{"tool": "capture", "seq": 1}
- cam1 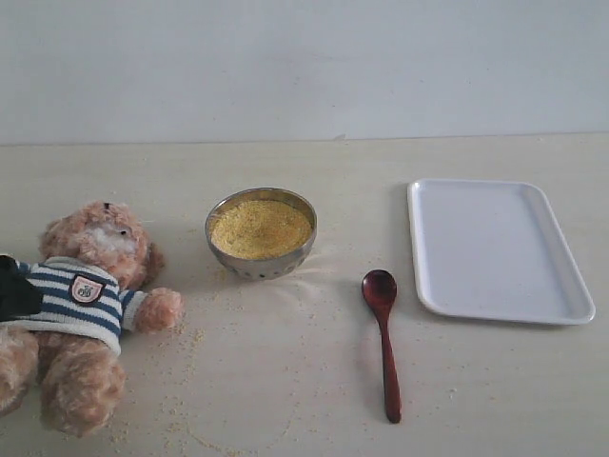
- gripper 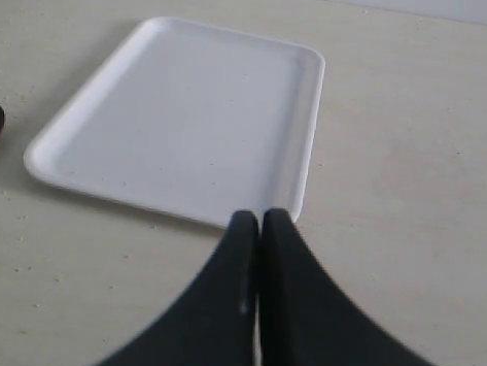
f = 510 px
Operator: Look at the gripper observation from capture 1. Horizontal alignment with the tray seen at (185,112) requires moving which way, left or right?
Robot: Left.
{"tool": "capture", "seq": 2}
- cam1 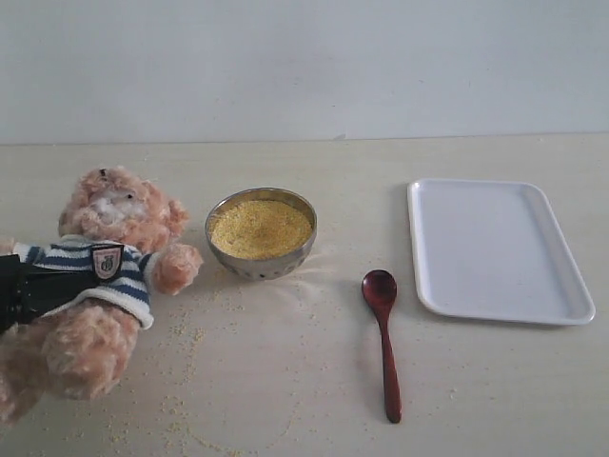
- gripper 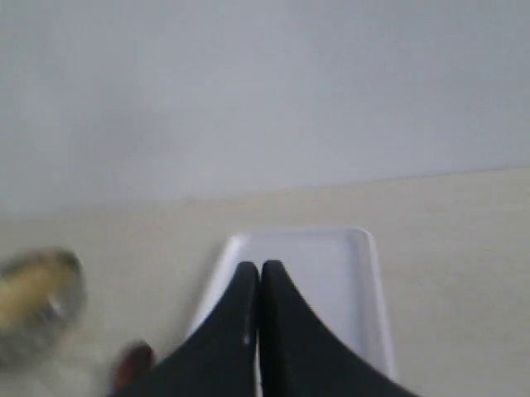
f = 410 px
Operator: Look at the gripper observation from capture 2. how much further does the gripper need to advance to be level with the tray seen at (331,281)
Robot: Approx. 298 mm.
